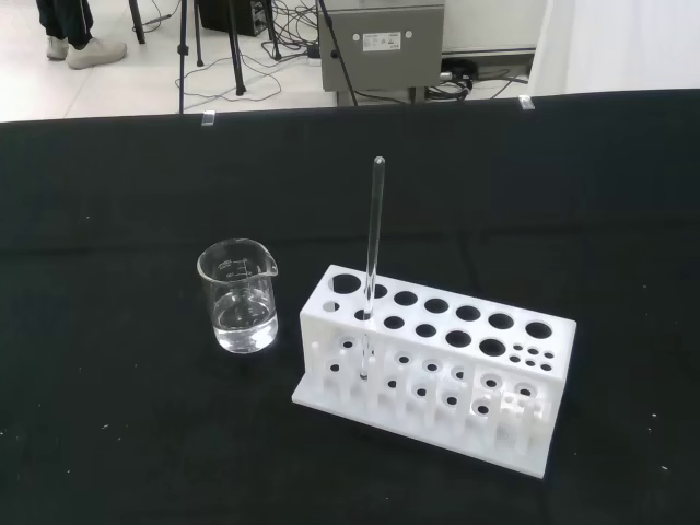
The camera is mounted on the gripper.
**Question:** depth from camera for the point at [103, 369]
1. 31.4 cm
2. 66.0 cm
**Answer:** 2

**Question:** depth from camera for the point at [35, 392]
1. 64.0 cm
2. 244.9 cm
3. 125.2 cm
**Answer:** 1

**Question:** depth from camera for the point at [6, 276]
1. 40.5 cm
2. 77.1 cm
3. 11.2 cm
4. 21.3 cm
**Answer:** 2

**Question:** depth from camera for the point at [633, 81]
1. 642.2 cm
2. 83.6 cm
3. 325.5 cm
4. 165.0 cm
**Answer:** 4

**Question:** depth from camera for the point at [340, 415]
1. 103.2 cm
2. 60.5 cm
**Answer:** 2

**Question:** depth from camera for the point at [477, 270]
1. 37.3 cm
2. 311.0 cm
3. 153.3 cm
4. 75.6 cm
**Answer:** 4

